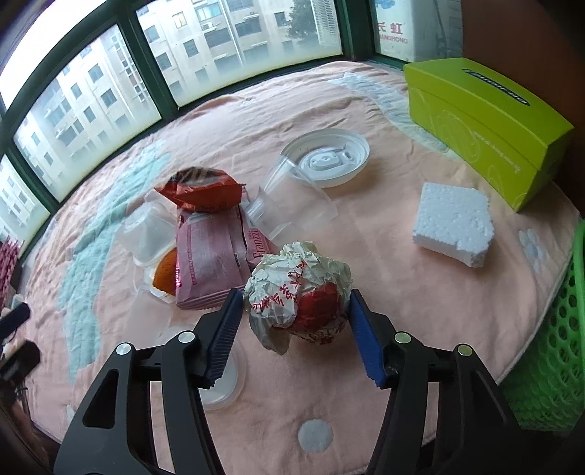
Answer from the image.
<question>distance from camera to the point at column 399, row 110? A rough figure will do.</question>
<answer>Roughly 29 cm.</answer>
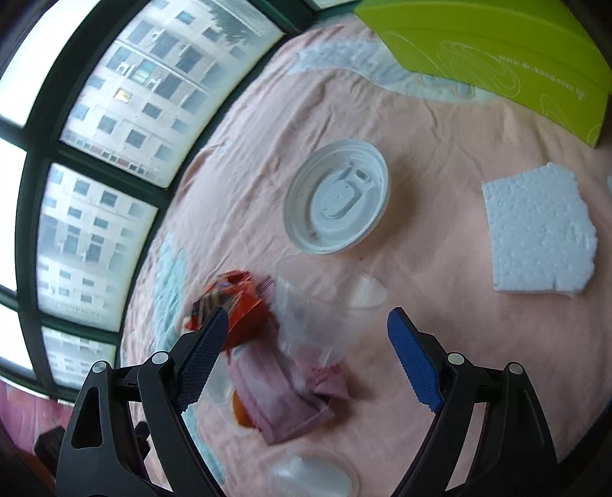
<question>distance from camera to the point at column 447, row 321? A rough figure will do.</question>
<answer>Roughly 11 cm.</answer>
